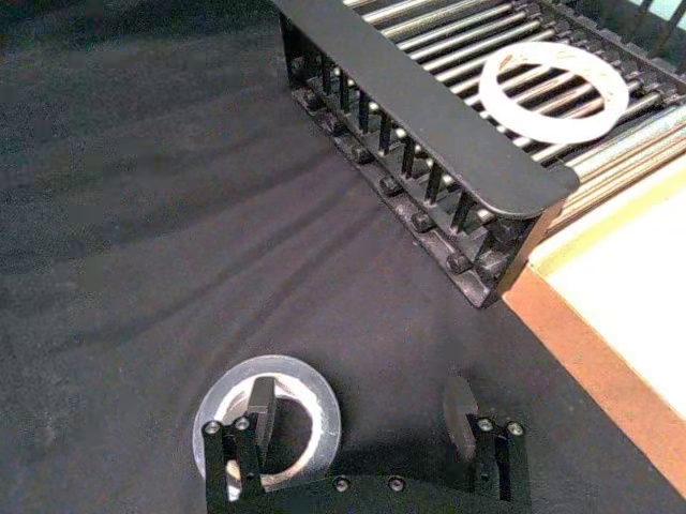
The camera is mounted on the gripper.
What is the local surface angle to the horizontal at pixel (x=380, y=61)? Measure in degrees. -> About 1 deg.
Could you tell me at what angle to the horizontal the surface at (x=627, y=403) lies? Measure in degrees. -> About 90 deg.
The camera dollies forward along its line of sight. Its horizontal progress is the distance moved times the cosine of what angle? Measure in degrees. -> About 57 deg.
